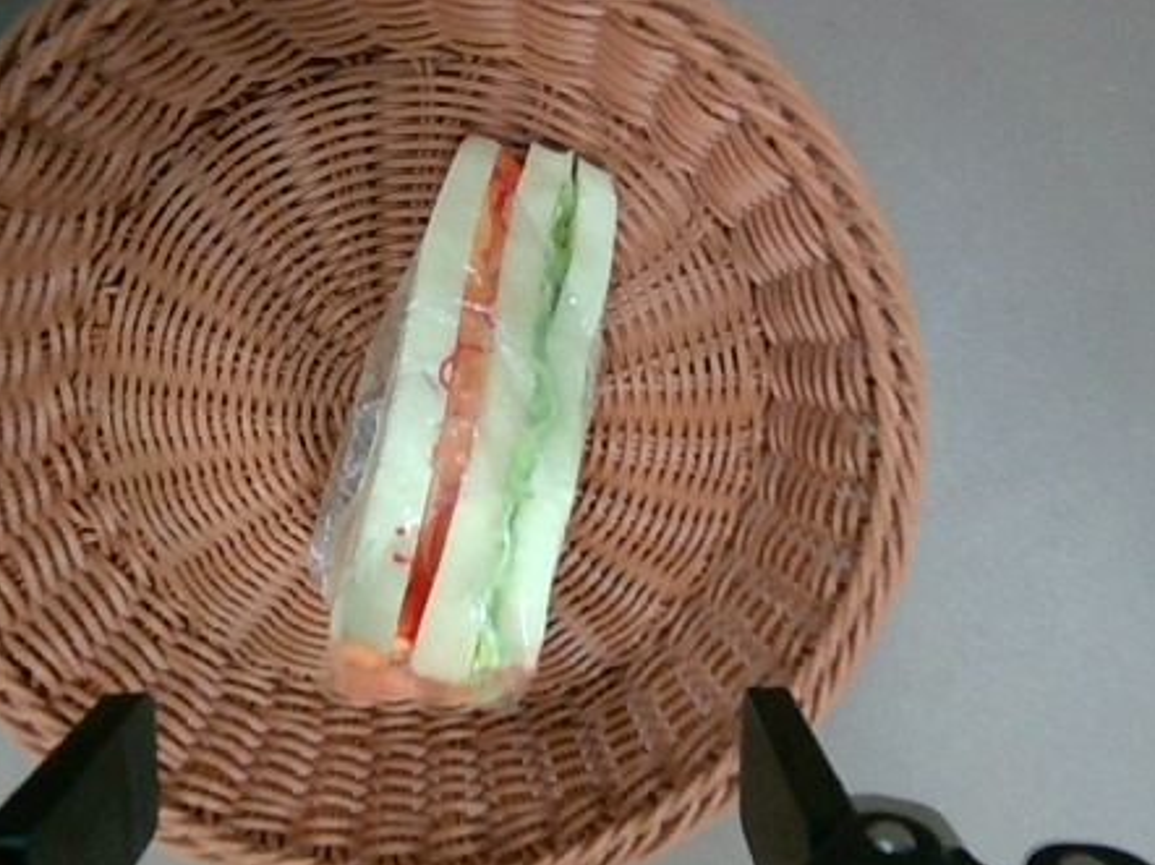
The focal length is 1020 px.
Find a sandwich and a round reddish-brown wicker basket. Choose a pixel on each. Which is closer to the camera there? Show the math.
Sandwich: pixel (476, 422), depth ≈ 24.4 cm
Round reddish-brown wicker basket: pixel (92, 262), depth ≈ 31.2 cm
Depths: 24.4 < 31.2
Closer: sandwich
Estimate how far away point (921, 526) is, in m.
0.342
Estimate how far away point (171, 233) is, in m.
0.309
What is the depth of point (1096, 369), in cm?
33.2
